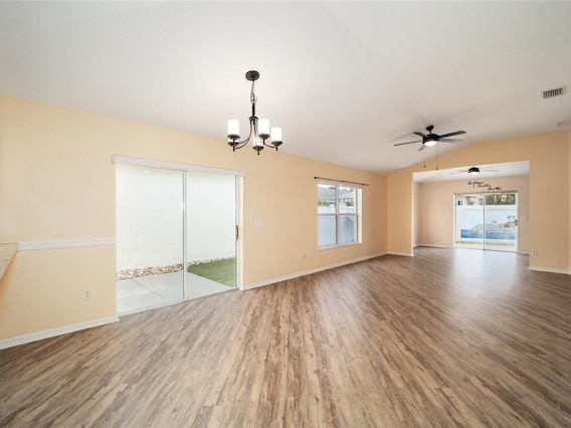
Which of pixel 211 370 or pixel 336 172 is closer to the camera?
pixel 211 370

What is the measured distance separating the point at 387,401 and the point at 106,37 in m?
3.66

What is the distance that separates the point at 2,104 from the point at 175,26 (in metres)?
2.21

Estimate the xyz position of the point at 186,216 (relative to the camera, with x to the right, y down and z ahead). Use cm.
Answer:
(-158, 4, 406)

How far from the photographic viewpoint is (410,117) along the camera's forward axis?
13.6 feet

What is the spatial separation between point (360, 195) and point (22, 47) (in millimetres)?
6855

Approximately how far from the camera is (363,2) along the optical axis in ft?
6.32

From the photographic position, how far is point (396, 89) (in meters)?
3.25

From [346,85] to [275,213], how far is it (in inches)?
108

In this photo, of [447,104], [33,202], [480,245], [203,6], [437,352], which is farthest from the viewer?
[480,245]

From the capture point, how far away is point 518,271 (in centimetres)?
544

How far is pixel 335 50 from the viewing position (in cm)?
244

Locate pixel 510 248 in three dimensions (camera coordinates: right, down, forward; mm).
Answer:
(8427, 1299, 8792)

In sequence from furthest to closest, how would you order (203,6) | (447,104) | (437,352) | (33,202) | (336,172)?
(336,172) > (447,104) > (33,202) > (437,352) > (203,6)

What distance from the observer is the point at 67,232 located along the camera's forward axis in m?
3.06

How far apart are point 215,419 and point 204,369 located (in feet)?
2.02

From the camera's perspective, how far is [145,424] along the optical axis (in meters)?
1.66

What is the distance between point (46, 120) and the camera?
2.96m

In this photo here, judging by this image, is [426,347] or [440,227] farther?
[440,227]

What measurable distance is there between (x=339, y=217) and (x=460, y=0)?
5.17 m

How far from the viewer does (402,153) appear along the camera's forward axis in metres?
6.20

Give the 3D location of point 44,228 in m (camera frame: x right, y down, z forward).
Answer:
(-2.70, 0.17, 2.93)

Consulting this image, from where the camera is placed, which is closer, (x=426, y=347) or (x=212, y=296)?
(x=426, y=347)
